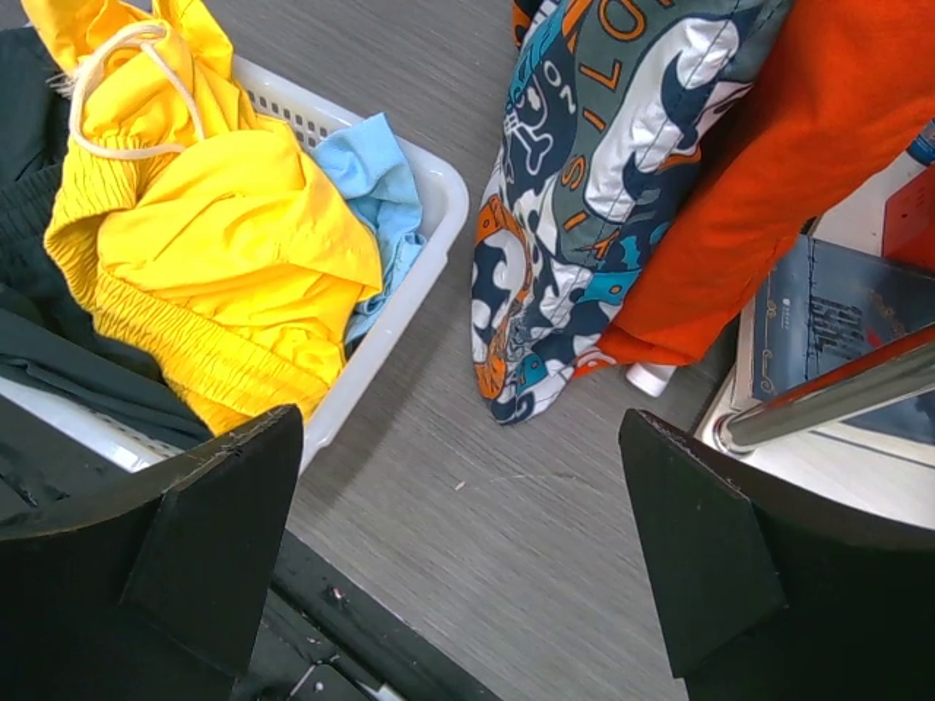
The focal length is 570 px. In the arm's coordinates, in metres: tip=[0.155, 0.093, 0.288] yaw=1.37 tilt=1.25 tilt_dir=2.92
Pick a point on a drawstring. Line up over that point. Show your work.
Drawstring: at (89, 73)
Spot straight below the gripper: (443, 516)
Offset right in the image ≈ -0.219 m
Offset up in the image ≈ 0.237 m
Image right, in the arm's axes = (cos(yaw), sin(yaw)) = (cos(1.37), sin(1.37)) = (0.199, 0.980)
Image up, in the arm's axes = (-sin(yaw), cos(yaw)) = (-0.980, 0.199)
Move = offset right · image right + offset up · image up = -0.219 · (0.199, 0.980) + 0.237 · (-0.980, 0.199) = (-0.276, -0.167) m
Target = tip + move = (0.155, 0.093) + (-0.276, -0.167) = (-0.121, -0.074) m
Length of the move = √((-0.276)² + (-0.167)²) = 0.323 m
Lined up before the move (within 0.02 m)? 0.323 ≥ 0.02, so no
